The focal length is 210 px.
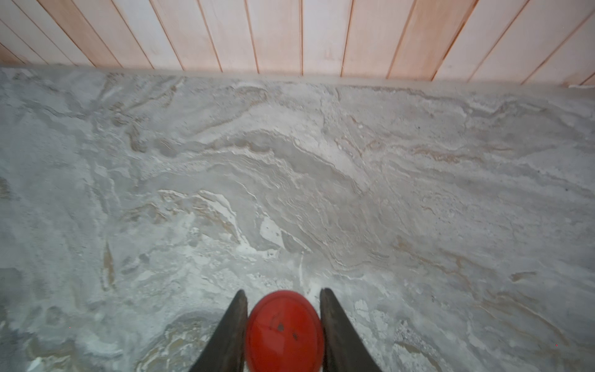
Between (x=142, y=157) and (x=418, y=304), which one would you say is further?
(x=142, y=157)

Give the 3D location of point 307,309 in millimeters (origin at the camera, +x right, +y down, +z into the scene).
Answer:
(9, 46, 81)

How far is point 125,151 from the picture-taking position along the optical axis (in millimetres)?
297

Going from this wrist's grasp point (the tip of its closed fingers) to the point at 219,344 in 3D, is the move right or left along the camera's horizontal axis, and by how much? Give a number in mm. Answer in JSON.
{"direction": "left", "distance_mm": 21}

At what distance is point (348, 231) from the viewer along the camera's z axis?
21.9cm

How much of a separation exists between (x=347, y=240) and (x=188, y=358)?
0.180 meters

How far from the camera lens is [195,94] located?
33.1 centimetres

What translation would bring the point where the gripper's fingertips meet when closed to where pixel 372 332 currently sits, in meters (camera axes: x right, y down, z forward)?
(0.075, 0.071, 0.086)

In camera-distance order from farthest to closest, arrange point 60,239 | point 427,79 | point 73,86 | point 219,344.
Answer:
point 73,86 > point 427,79 > point 60,239 > point 219,344

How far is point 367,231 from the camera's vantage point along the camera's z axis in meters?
0.217

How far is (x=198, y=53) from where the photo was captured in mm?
351

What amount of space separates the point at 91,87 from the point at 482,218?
1.970 ft

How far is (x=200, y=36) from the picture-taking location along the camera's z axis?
1.067 ft

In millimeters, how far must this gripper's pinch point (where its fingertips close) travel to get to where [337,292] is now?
121

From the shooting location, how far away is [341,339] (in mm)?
65

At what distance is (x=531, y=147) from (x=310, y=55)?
288 millimetres

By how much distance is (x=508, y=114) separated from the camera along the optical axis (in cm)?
25.6

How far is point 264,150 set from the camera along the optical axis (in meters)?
0.273

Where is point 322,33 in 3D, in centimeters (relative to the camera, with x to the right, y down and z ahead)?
(5.0, -18.9, 28.0)

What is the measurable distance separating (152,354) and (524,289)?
1.111ft

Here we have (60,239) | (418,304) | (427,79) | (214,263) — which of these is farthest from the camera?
(427,79)

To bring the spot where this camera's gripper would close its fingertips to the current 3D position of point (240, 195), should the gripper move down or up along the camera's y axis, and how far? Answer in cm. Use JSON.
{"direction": "up", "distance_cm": 3.8}

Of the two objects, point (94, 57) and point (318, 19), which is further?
point (94, 57)

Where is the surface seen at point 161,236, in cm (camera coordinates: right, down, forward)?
(-14.2, 5.7, 23.9)

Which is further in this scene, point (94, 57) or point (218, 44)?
point (94, 57)

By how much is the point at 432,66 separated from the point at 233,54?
0.962 feet

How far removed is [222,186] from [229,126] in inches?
3.50
